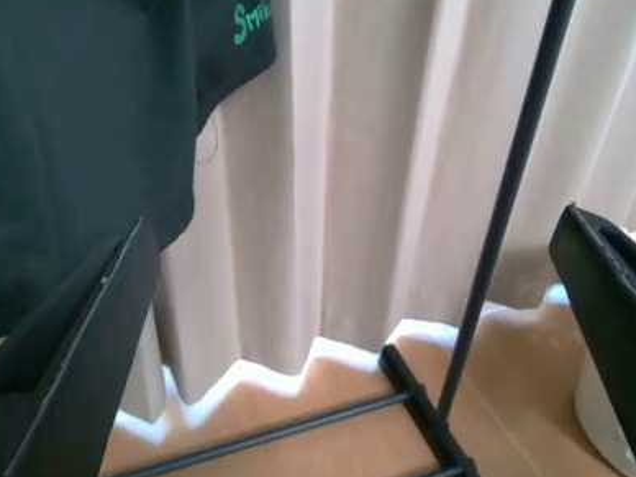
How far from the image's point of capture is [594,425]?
0.954m

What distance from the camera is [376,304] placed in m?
1.043

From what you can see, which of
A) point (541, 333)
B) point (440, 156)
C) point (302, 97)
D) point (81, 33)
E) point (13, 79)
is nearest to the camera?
point (13, 79)

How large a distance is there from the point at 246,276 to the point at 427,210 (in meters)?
0.369

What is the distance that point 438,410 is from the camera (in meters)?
0.937

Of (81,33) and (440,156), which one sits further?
(440,156)

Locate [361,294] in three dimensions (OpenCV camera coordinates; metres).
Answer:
(0.084, 0.108, 1.042)

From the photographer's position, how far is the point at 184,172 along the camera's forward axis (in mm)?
445

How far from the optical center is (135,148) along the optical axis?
0.382 meters

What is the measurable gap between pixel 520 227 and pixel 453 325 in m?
0.256

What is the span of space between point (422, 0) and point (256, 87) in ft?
0.820

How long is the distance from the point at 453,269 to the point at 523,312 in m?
0.299

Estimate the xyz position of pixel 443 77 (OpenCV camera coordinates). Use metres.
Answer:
(0.206, -0.264, 0.886)

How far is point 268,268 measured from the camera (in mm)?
902

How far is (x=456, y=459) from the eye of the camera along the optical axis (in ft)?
2.978

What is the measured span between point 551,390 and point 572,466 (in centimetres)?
17.4

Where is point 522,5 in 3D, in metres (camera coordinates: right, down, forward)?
(0.306, -0.349, 0.808)

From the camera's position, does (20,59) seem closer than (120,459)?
Yes

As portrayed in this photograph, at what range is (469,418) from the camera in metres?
1.016

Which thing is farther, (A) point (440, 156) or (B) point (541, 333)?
(B) point (541, 333)

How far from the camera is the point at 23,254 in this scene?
273 mm

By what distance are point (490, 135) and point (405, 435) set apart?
56.1cm

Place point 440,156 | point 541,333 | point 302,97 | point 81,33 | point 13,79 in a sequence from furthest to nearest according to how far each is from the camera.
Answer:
1. point 541,333
2. point 440,156
3. point 302,97
4. point 81,33
5. point 13,79
